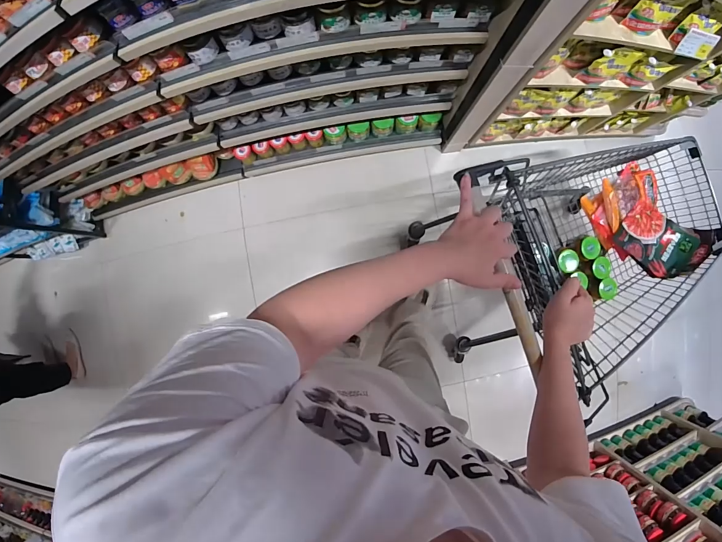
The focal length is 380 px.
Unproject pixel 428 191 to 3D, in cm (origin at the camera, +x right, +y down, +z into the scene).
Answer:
(27.1, -32.3, 150.4)

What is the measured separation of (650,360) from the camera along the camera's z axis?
1.435m

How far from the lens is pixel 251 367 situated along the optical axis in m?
0.273

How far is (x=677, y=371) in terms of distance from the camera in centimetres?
137.9

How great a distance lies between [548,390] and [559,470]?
0.134m

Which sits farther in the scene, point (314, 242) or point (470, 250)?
point (314, 242)

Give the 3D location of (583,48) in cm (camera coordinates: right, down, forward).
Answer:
(56.6, -59.2, 74.3)

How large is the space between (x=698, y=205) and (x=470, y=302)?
910mm

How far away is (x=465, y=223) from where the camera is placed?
53.2 centimetres

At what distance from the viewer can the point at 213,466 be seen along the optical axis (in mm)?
167

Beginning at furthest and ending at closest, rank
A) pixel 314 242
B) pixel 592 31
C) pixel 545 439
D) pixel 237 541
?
pixel 314 242 > pixel 592 31 > pixel 545 439 > pixel 237 541

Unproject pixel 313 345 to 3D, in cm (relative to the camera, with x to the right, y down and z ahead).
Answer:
(-5.1, 7.8, 39.3)

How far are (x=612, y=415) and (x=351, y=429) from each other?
1.737 metres

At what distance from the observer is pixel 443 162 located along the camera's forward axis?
1498mm

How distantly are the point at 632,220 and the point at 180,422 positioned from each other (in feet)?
3.842

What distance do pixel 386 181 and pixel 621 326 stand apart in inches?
40.26

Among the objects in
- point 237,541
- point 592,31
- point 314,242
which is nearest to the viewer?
point 237,541

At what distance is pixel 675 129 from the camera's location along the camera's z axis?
4.004 ft

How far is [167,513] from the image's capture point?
0.135 m

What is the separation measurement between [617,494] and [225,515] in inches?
16.85

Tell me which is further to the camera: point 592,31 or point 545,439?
point 592,31

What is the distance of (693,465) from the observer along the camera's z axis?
88.8 cm
